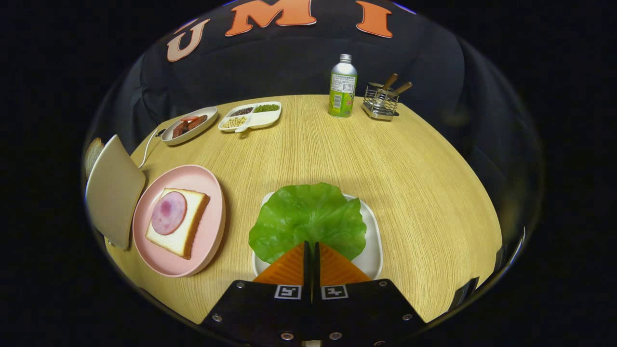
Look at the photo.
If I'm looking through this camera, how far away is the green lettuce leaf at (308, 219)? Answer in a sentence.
The z-distance from the camera to the green lettuce leaf at (308, 219) is 15.1 centimeters.
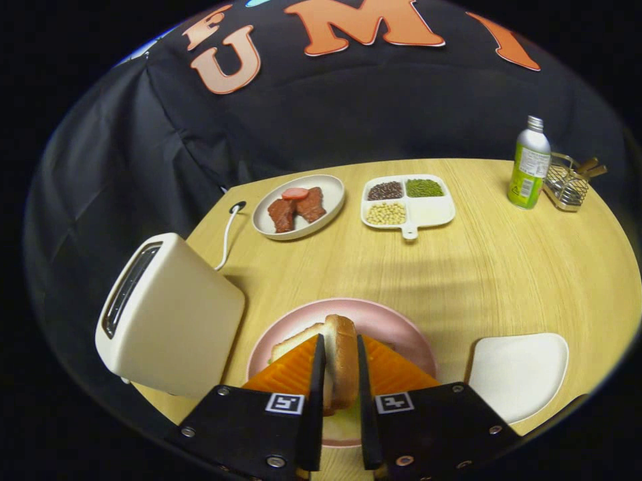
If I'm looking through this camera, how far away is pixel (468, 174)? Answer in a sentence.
The z-distance from the camera to pixel (468, 174) is 38.9 centimeters.
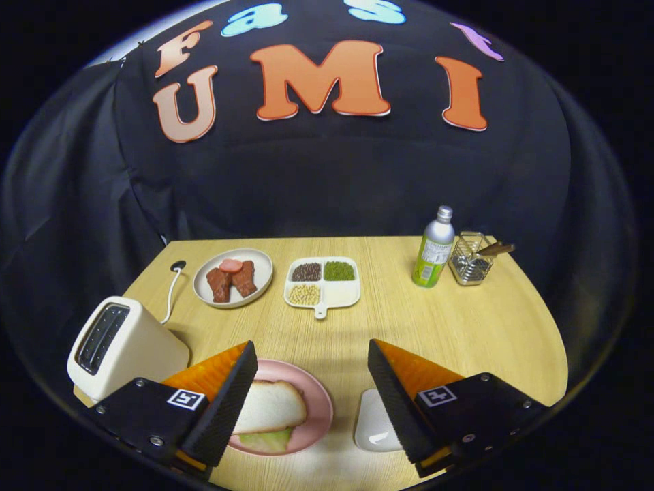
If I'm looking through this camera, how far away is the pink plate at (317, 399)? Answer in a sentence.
The z-distance from the camera to the pink plate at (317, 399) is 22.9 centimeters.
